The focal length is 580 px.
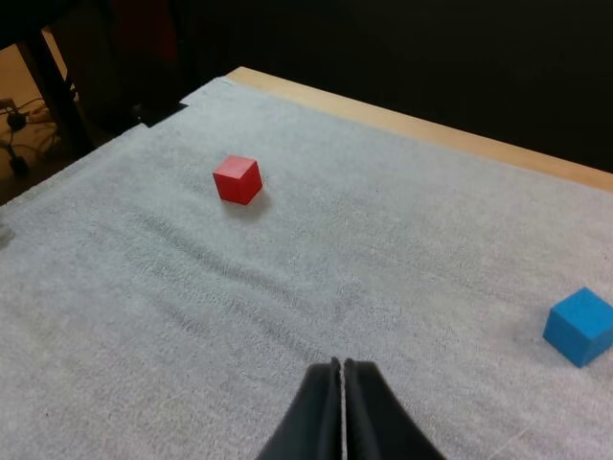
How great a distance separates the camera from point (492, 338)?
506 millimetres

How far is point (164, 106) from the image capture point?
2.884 feet

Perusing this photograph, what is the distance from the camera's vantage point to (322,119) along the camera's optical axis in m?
0.803

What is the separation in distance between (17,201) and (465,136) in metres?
0.567

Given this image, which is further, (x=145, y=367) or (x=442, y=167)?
(x=442, y=167)

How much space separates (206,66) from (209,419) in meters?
0.986

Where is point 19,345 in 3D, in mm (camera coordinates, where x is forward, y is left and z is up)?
(563, 281, -102)

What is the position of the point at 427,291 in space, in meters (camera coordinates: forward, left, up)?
(0.553, -0.108, -0.050)

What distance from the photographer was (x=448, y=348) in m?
0.504

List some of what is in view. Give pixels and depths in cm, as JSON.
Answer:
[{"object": "red cube", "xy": [238, 179], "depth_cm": 65.8}, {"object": "blue cube", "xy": [580, 327], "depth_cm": 45.8}]

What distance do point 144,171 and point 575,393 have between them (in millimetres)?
558

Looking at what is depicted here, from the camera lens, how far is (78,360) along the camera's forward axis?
1.779 ft

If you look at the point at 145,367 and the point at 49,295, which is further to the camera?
the point at 49,295

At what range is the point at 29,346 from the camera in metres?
0.562

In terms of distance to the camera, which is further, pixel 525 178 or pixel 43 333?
pixel 525 178

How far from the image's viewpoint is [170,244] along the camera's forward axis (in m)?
0.645

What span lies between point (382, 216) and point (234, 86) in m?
0.389

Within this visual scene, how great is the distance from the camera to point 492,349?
499 millimetres
